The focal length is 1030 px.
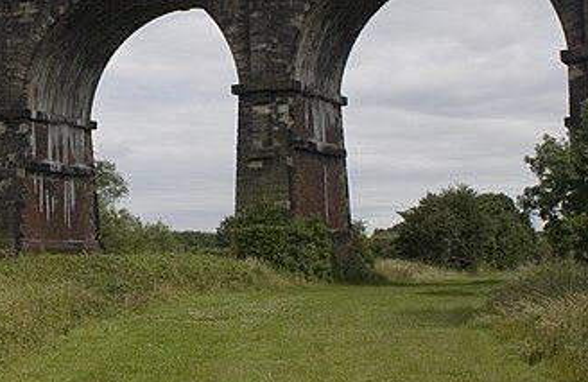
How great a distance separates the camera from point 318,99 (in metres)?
27.5

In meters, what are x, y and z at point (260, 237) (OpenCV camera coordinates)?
(-0.83, 1.12, 25.07)

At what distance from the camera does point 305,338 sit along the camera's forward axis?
13.8 m

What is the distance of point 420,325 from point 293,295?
647 cm

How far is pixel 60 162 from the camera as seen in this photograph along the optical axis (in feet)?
98.6

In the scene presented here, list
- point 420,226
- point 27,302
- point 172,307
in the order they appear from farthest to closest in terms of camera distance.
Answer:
1. point 420,226
2. point 172,307
3. point 27,302

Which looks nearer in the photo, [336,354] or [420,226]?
[336,354]

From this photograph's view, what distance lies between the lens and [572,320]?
12182 mm

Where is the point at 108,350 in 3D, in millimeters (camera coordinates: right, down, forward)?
(-2257, 1948, 12397)

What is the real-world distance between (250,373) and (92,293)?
6913 millimetres

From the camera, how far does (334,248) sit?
2691 cm

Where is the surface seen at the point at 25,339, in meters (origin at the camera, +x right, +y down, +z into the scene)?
(-3.41, 1.91, 12.83)

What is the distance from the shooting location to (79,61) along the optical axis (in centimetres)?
3048

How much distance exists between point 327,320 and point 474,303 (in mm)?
3486

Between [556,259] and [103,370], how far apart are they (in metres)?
10.5

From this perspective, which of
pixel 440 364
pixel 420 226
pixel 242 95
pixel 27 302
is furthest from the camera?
pixel 420 226

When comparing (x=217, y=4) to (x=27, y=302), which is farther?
(x=217, y=4)

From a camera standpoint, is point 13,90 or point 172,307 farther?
point 13,90

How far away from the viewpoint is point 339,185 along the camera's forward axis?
92.3 ft

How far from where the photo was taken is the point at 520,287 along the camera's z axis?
56.4 feet

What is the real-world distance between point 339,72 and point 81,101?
321 inches

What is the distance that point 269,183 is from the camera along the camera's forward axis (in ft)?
84.6

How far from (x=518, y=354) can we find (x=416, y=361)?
126cm
